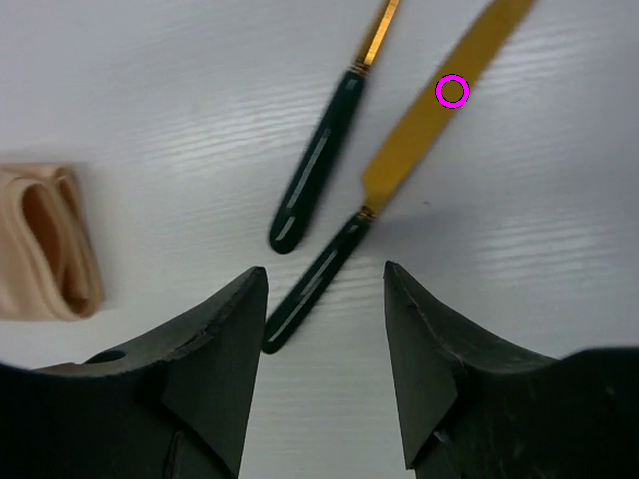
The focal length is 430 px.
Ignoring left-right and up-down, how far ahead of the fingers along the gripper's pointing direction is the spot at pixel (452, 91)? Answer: About 6.1 cm
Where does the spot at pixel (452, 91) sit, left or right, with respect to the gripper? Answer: Right
